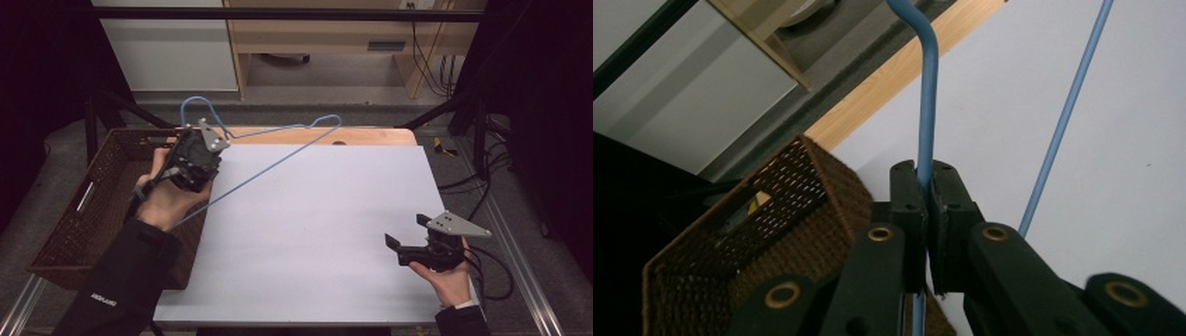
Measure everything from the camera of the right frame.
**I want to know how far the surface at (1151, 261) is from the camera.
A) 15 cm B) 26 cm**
B) 26 cm

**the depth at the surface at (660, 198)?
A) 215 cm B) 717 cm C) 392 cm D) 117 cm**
D) 117 cm

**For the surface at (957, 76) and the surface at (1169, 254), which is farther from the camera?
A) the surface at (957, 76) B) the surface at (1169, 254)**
A) the surface at (957, 76)

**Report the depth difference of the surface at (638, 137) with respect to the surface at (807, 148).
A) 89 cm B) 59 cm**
A) 89 cm

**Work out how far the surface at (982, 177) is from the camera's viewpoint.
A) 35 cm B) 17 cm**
A) 35 cm

